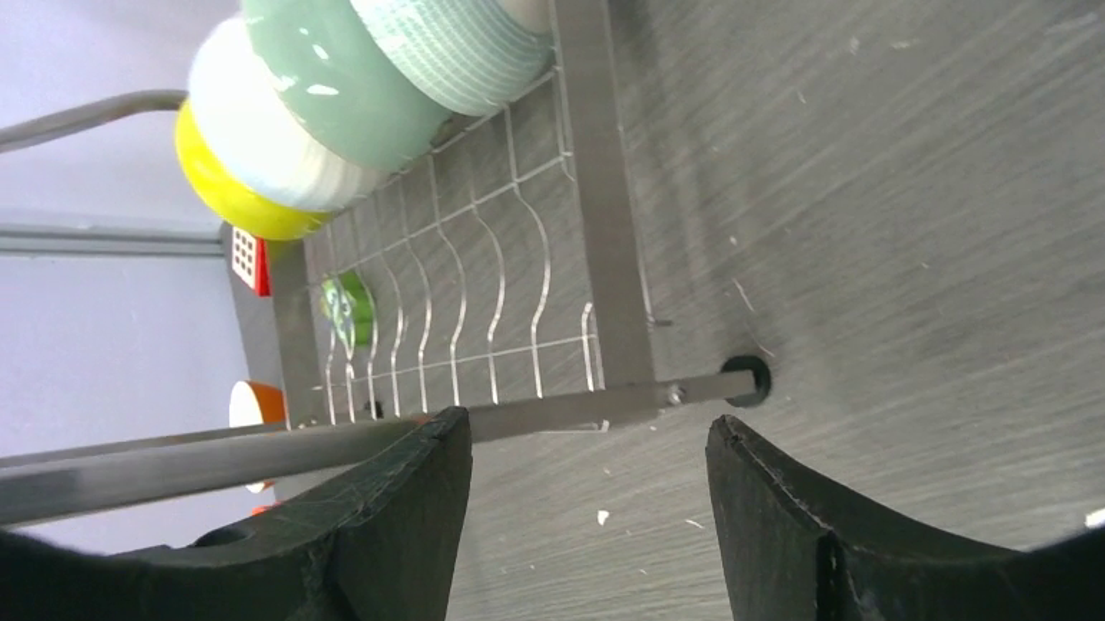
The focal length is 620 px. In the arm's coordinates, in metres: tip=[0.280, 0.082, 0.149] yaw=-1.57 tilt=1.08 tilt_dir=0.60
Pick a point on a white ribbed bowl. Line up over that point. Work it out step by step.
White ribbed bowl: pixel (260, 142)
Where the gripper would land: (843, 384)
Offset right in the picture ~ -0.255 m
Offset up in the picture ~ 0.118 m
Picture right, in the arm's axes = (cos(yaw), sin(yaw)) = (cos(-1.57), sin(-1.57)) = (0.001, -1.000)
Picture up, in the arm's axes = (-sin(yaw), cos(yaw)) = (1.000, 0.001)
Move = offset right * picture right + offset up * picture up = -0.255 * (0.001, -1.000) + 0.118 * (1.000, 0.001) = (0.118, 0.255) m
New position = tip + move = (0.280, 0.082) + (0.118, 0.255) = (0.398, 0.337) m
Length of the move = sqrt(0.118**2 + 0.255**2) = 0.281 m
Lined up to begin with (within 0.02 m)? 0.281 >= 0.02, so no
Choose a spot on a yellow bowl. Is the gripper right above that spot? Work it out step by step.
Yellow bowl: pixel (275, 223)
Where the gripper would land: (843, 384)
Offset right in the picture ~ -0.324 m
Offset up in the picture ~ 0.086 m
Picture right, in the arm's axes = (cos(yaw), sin(yaw)) = (cos(-1.57), sin(-1.57)) = (0.001, -1.000)
Picture up, in the arm's axes = (-sin(yaw), cos(yaw)) = (1.000, 0.001)
Move = offset right * picture right + offset up * picture up = -0.324 * (0.001, -1.000) + 0.086 * (1.000, 0.001) = (0.086, 0.324) m
New position = tip + move = (0.280, 0.082) + (0.086, 0.324) = (0.366, 0.406) m
Length of the move = sqrt(0.086**2 + 0.324**2) = 0.335 m
Lined up (within 0.02 m)? 0.335 >= 0.02, so no
